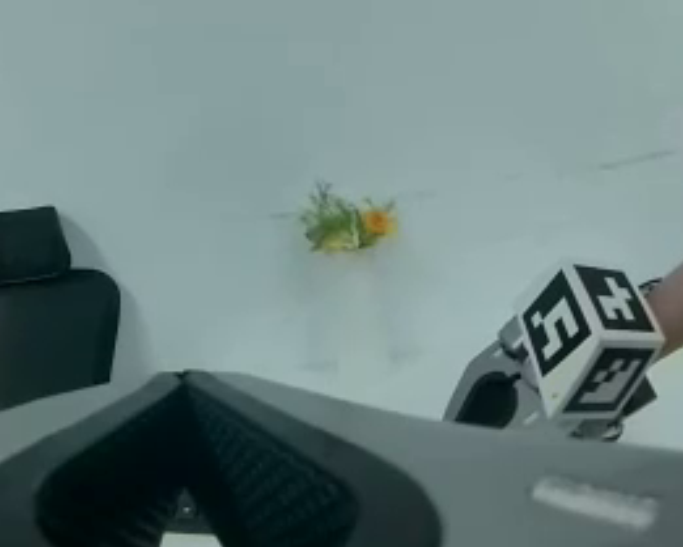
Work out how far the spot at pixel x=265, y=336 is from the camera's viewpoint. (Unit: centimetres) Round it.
Approximately 80 centimetres
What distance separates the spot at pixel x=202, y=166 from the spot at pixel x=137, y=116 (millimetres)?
Approximately 183 millimetres
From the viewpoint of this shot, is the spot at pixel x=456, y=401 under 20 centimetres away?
No
